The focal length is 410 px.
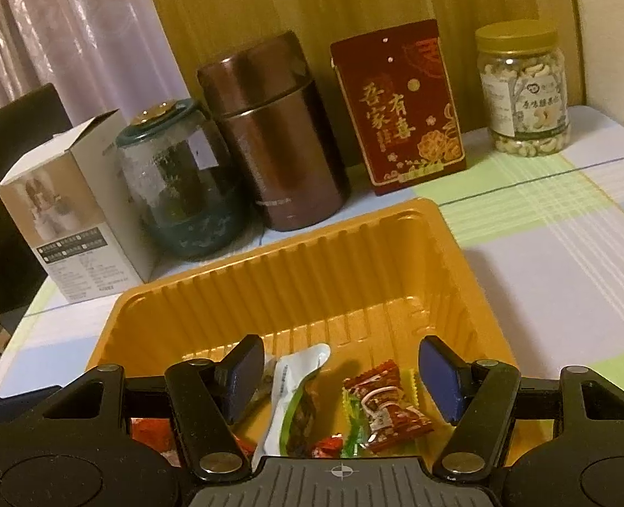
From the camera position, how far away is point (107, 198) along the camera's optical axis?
1.346 feet

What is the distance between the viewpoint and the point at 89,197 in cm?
38.8

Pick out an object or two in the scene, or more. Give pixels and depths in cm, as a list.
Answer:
- orange tray [287,265]: 30.6 cm

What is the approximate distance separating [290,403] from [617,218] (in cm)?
30.3

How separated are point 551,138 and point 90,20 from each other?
1393 millimetres

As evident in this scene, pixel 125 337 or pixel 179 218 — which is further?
pixel 179 218

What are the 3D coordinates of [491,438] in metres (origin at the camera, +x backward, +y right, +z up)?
(-0.062, 0.031, -0.032)

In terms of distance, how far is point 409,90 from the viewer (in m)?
0.371

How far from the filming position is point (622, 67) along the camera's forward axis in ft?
1.154

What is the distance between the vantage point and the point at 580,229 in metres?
0.295

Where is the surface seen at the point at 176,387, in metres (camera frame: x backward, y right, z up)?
(-0.083, -0.030, -0.029)

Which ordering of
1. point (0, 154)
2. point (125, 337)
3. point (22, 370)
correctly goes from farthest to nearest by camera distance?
1. point (0, 154)
2. point (22, 370)
3. point (125, 337)

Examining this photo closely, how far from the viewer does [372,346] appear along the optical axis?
28.4cm

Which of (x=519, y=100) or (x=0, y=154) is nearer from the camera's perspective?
(x=519, y=100)

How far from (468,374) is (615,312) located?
21.0cm

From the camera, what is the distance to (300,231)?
0.442m

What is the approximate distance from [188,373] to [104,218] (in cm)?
37.2

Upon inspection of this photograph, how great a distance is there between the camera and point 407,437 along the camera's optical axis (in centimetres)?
20.2
